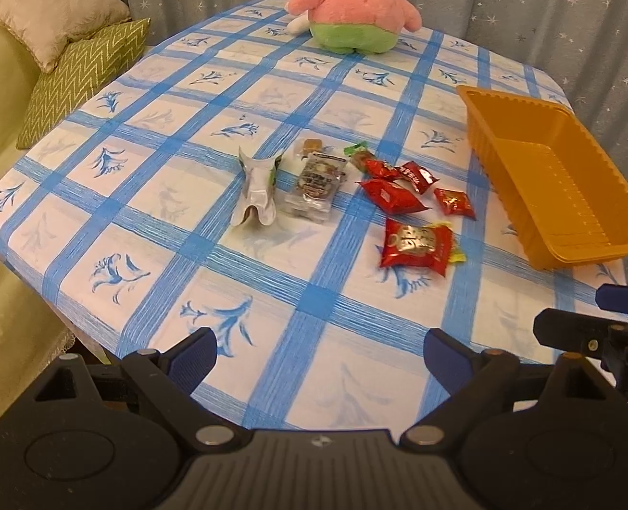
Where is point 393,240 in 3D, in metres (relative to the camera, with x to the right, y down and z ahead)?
(0.068, -0.012, 0.305)

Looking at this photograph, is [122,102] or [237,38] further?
[237,38]

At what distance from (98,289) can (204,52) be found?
47.6 cm

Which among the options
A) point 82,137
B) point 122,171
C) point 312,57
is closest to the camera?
point 122,171

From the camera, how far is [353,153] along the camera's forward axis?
38.8cm

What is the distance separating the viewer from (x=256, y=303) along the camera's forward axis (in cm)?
28.6

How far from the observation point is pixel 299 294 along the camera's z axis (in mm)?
294

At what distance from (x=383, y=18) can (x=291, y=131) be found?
279 millimetres

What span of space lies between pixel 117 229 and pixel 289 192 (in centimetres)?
17.7

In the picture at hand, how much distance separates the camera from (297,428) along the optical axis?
9.10 inches

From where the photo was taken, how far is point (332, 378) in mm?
254

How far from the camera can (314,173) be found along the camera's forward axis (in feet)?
1.14

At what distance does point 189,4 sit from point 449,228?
3.622 feet

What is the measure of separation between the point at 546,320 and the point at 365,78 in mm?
474

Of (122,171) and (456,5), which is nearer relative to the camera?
(122,171)

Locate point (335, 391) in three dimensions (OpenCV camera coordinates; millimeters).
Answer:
(16, 99, 248)

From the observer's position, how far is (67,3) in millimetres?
741

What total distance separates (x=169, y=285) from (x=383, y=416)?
0.664 feet

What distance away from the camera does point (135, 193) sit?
34.7cm

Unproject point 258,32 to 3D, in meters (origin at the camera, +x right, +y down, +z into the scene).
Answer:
(-0.112, -0.438, 0.607)

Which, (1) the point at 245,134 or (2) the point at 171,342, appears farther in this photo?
(1) the point at 245,134

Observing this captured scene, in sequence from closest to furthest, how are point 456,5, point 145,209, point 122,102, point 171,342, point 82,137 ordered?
1. point 171,342
2. point 145,209
3. point 82,137
4. point 122,102
5. point 456,5

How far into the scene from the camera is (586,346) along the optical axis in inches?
5.05
